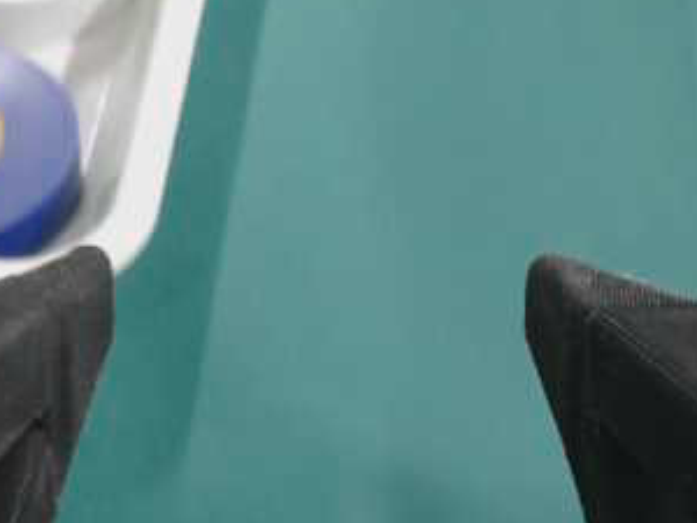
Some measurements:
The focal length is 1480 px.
### Need depth of point (396,459) from the camera. Use centimetres. A rough figure will do.
Approximately 35 cm

### How much distance lies between point (347,373) and point (396,459), point to point? Use centimetres. A rough figure will do.
Approximately 3 cm

### From where the camera sits, does point (347,373) lie nearer than point (688,15)? Write 1 for yes and 0 for no.
1

### Next: point (568,307) or point (551,156), which is closer to the camera?
Point (568,307)

### Depth of point (319,124) from the viewer? Use centimetres. A rough figure will do.
Approximately 42 cm

### Estimate, in the real 3D scene, the distance from point (551,156) to point (284,140). Use centimetres. A rough figure will do.
Approximately 7 cm

### I want to know how far point (319,124) is from point (688,15). Use centimetres. A rough figure will do.
Approximately 13 cm

### What's the distance from my viewpoint to point (284,140)? Use centimetres. A rough figure will do.
Approximately 41 cm

